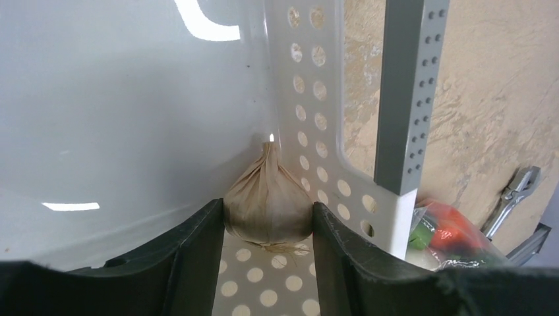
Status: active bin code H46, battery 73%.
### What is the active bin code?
H46

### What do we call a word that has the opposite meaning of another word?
It is called an antonym.

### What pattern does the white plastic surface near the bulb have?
It has rows of round holes in it.

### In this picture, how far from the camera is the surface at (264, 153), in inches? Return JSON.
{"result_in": 5.6}

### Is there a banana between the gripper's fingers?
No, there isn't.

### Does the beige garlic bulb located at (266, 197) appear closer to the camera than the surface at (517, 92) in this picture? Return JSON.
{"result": true}

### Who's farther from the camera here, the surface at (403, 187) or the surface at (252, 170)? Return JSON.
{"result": "surface at (252, 170)"}

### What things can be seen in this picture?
A garlic-like bulb, black gripper fingers, a white container with holes, a grey bar with small holes, a clear bag with red and green contents, and a metal tool

